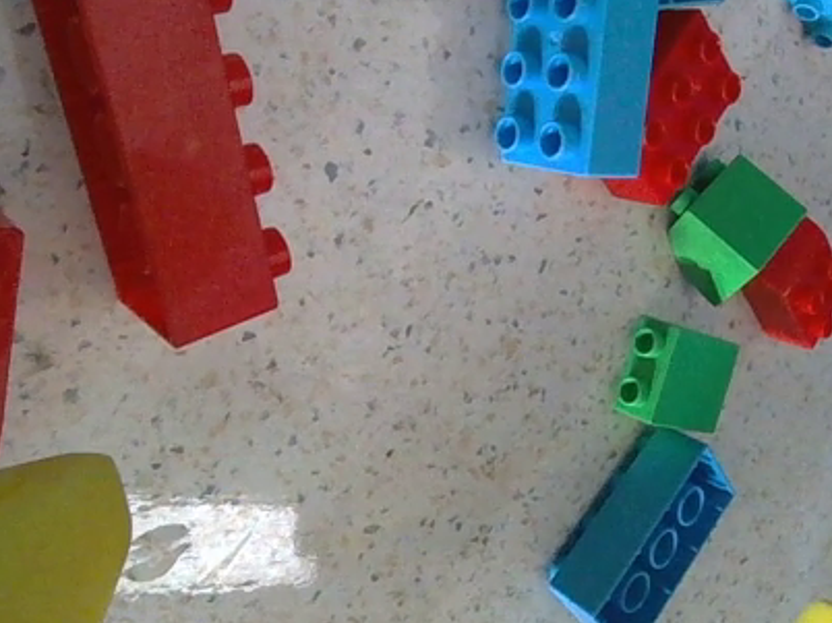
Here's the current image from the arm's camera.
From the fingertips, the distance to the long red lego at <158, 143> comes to 7.7 centimeters.
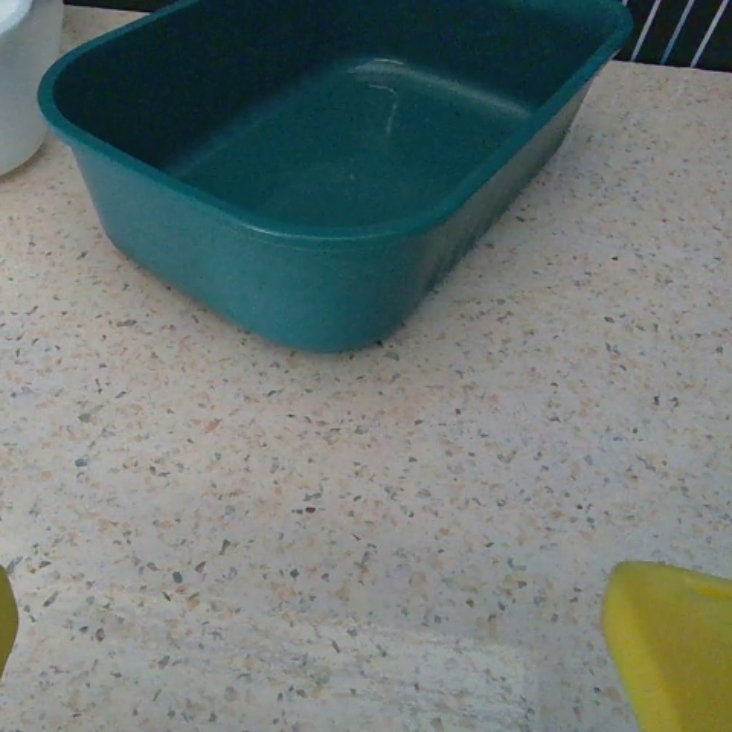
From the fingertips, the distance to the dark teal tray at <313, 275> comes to 10.4 centimeters.
